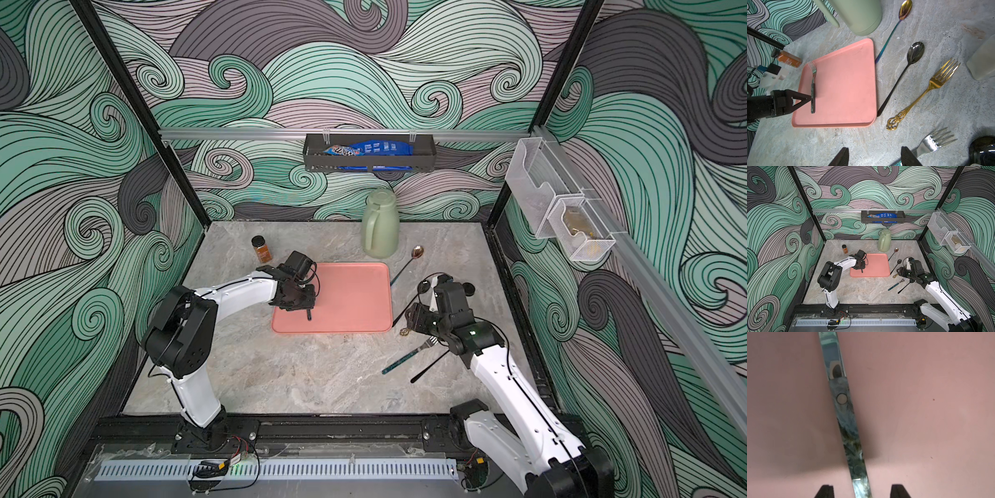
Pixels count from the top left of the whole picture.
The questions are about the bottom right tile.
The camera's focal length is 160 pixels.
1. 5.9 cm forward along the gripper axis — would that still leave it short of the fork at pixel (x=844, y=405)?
Nope.
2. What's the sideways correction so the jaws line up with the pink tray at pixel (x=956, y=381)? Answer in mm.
Right: 70 mm.
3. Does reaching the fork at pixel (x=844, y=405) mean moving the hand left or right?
Left.
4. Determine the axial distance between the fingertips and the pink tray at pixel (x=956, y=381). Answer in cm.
4.8 cm.
